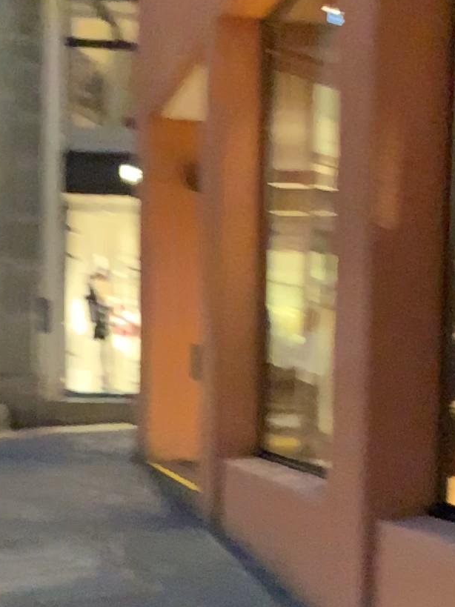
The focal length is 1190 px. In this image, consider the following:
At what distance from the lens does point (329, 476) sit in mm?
4661

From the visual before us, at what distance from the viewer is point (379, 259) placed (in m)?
4.45

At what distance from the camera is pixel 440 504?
4.24 meters

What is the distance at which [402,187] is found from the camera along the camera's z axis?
14.6ft

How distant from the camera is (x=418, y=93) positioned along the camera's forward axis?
14.6ft
